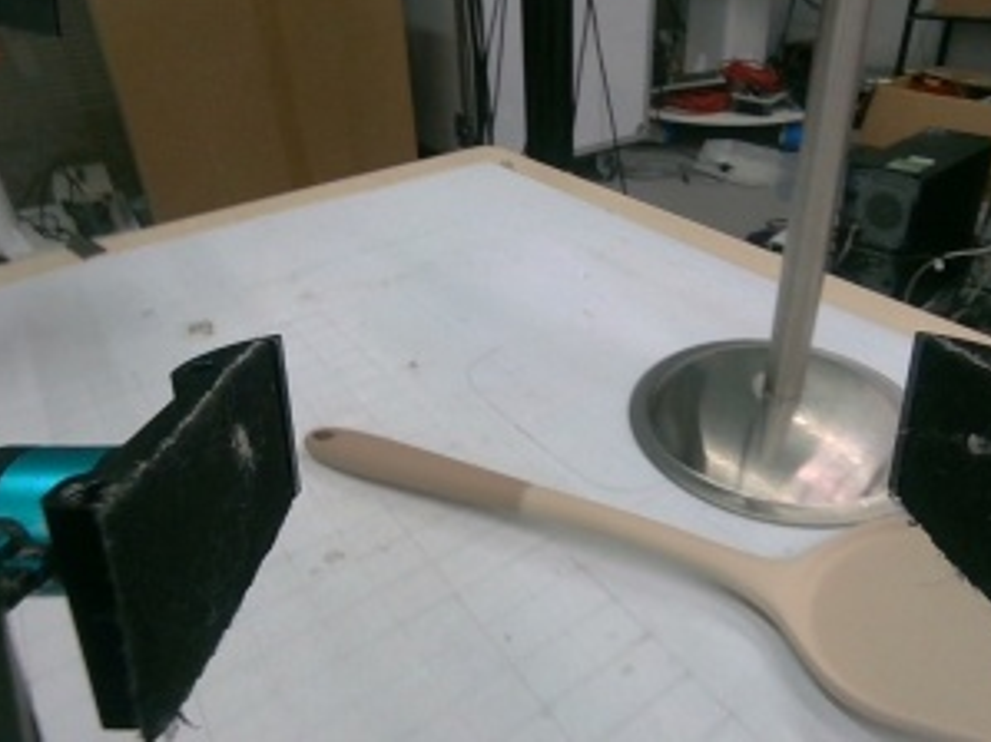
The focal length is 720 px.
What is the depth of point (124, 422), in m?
0.385
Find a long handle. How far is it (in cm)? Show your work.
Pixel: (359, 452)
Edges: (311, 433), (779, 591)
Apparent size = sqrt((779 - 311)^2 + (591 - 433)^2) = 494 px
Physical size: about 22.2 cm
Depth = focal length * physical size / apparent size = 720 * 22.2 / 494 = 32.4 cm
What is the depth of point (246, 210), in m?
0.690
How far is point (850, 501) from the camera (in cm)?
30.5
